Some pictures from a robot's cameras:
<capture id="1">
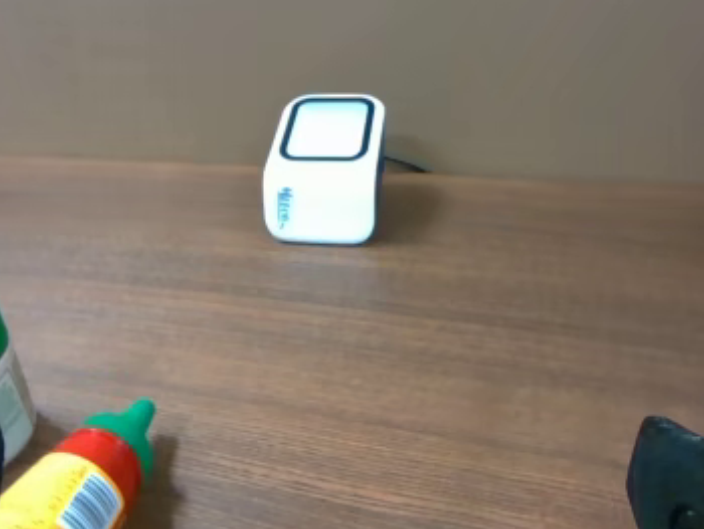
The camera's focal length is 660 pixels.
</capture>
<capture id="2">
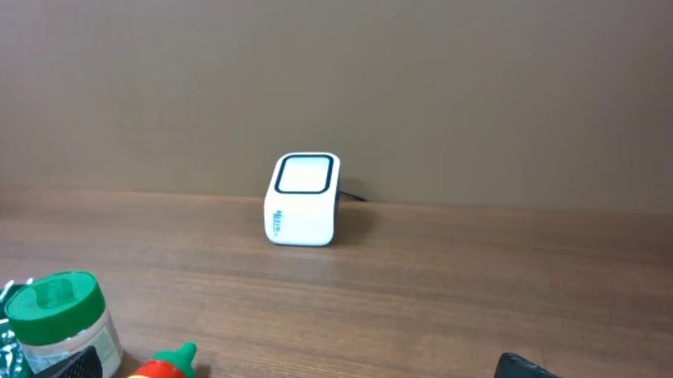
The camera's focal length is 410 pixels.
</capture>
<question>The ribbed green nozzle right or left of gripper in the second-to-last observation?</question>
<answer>left</answer>
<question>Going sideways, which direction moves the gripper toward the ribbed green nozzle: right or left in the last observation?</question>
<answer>left</answer>
